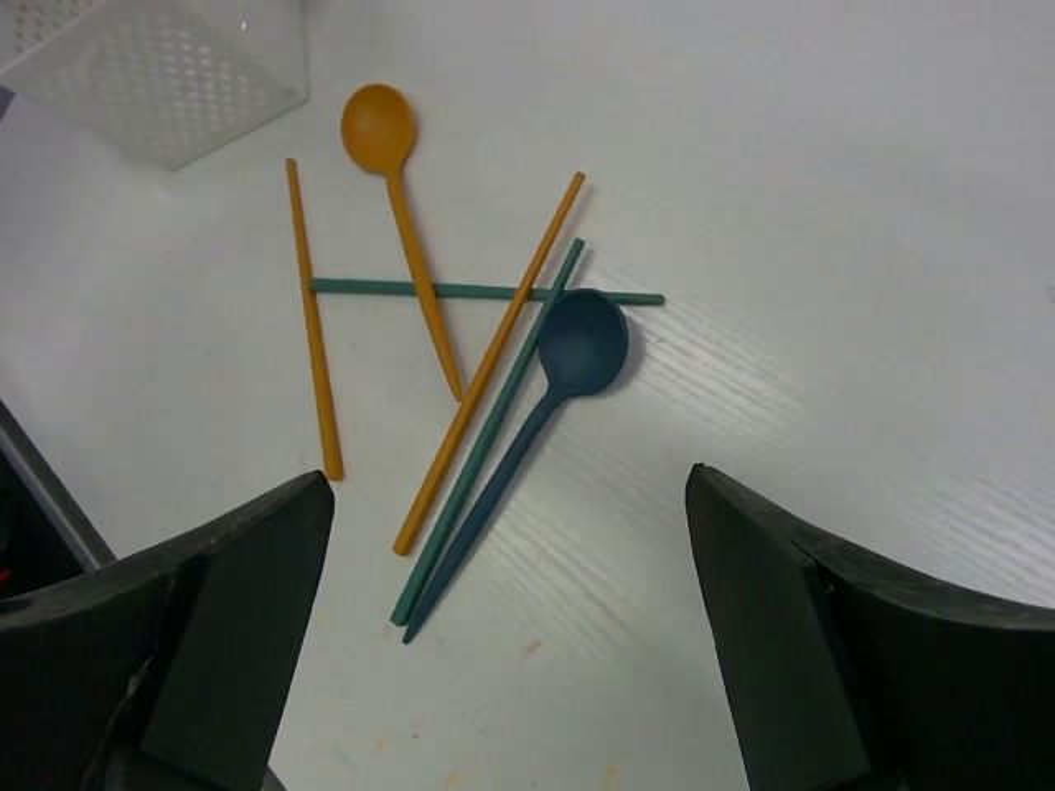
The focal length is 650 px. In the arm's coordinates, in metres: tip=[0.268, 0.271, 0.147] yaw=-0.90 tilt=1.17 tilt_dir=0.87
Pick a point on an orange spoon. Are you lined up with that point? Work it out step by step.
Orange spoon: pixel (396, 198)
Where the gripper would land if lowered vertically: (646, 517)
Error right in the image: about -0.111 m
Error up in the image: about 0.157 m
Image right, in the arm's axes = (cos(yaw), sin(yaw)) = (cos(-0.90), sin(-0.90)) = (0.622, -0.783)
Image up, in the arm's axes = (-sin(yaw), cos(yaw)) = (0.783, 0.622)
Move = error right * image right + error up * image up = -0.111 * (0.622, -0.783) + 0.157 * (0.783, 0.622) = (0.054, 0.185) m
Goal = tip + move = (0.268, 0.271) + (0.054, 0.185) = (0.322, 0.456) m
Distance to move = sqrt(0.054^2 + 0.185^2) = 0.193 m
Lined up (within 0.02 m)? 0.193 >= 0.02, so no
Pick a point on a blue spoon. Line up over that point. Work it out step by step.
Blue spoon: pixel (582, 348)
Where the gripper would land if lowered vertically: (646, 517)
Error right in the image: about -0.019 m
Error up in the image: about 0.068 m
Image right, in the arm's axes = (cos(yaw), sin(yaw)) = (cos(-0.90), sin(-0.90)) = (0.622, -0.783)
Image up, in the arm's axes = (-sin(yaw), cos(yaw)) = (0.783, 0.622)
Move = error right * image right + error up * image up = -0.019 * (0.622, -0.783) + 0.068 * (0.783, 0.622) = (0.041, 0.057) m
Goal = tip + move = (0.268, 0.271) + (0.041, 0.057) = (0.309, 0.328) m
Distance to move = sqrt(0.041^2 + 0.057^2) = 0.070 m
Lined up to begin with (within 0.02 m)? 0.070 >= 0.02, so no
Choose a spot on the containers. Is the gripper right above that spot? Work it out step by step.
Containers: pixel (167, 66)
Where the gripper would land if lowered vertically: (646, 517)
Error right in the image: about -0.214 m
Error up in the image: about 0.229 m
Image right, in the arm's axes = (cos(yaw), sin(yaw)) = (cos(-0.90), sin(-0.90)) = (0.622, -0.783)
Image up, in the arm's axes = (-sin(yaw), cos(yaw)) = (0.783, 0.622)
Move = error right * image right + error up * image up = -0.214 * (0.622, -0.783) + 0.229 * (0.783, 0.622) = (0.046, 0.310) m
Goal = tip + move = (0.268, 0.271) + (0.046, 0.310) = (0.314, 0.581) m
Distance to move = sqrt(0.046^2 + 0.310^2) = 0.313 m
Lined up (within 0.02 m)? 0.313 >= 0.02, so no
